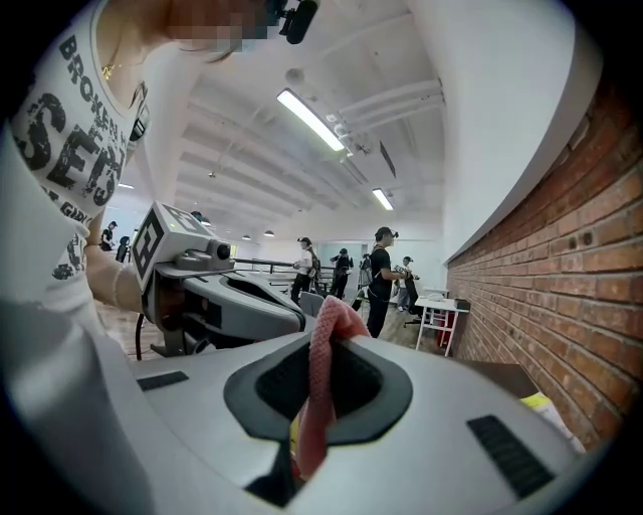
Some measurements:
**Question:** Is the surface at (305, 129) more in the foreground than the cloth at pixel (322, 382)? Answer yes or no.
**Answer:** No

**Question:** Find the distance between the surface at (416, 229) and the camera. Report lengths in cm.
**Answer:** 467.2 cm

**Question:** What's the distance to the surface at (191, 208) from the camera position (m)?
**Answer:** 4.591 m

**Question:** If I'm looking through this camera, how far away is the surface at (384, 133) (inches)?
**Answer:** 79.1 in

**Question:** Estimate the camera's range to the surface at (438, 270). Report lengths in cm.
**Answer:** 408.7 cm

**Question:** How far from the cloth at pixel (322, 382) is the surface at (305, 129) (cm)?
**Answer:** 315.8 cm

